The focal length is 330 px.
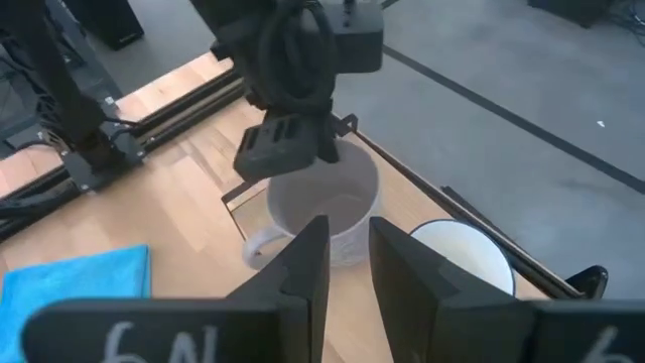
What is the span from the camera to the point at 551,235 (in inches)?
54.16

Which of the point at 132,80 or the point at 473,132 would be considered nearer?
the point at 473,132

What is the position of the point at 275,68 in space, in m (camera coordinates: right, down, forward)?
(-0.032, -0.078, 0.227)

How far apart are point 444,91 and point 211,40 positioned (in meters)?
1.63

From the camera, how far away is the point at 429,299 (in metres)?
0.06

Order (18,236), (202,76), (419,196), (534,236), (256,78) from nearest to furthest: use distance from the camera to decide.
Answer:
(256,78) < (419,196) < (18,236) < (202,76) < (534,236)

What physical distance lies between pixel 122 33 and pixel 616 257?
10.104 ft

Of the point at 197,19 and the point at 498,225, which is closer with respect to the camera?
the point at 498,225

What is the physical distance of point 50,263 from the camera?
20.20 inches

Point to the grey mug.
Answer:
(325, 211)

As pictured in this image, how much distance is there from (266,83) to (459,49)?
2.25m

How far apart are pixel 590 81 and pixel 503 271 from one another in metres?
2.27

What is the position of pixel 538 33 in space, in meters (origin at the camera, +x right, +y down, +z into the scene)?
(1.447, -0.983, 2.170)

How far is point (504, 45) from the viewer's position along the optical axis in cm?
211.9

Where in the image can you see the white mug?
(459, 256)

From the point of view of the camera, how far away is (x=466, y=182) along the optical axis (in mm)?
1548

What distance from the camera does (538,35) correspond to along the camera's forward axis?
84.90 inches

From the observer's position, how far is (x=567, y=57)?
201.7cm

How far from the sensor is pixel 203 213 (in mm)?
563
